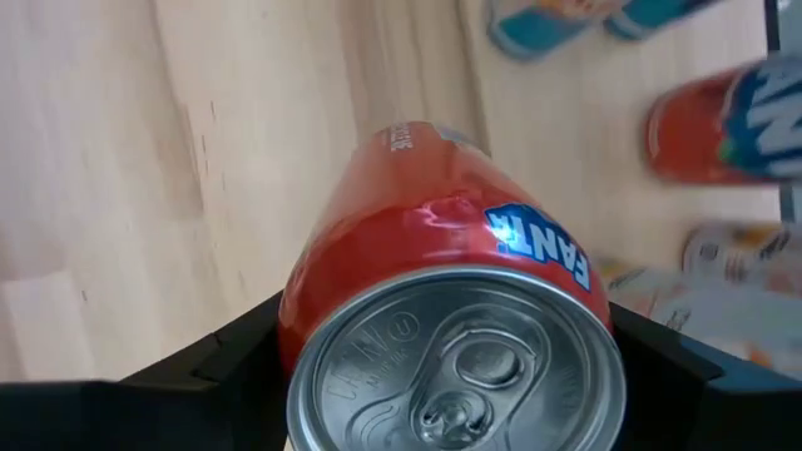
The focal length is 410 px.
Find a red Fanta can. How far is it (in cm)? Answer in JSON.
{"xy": [449, 351], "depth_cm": 7.0}
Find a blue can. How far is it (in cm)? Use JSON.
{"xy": [628, 29], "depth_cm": 23.8}
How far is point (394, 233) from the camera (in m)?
0.07
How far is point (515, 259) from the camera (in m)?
0.07
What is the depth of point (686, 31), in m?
0.26
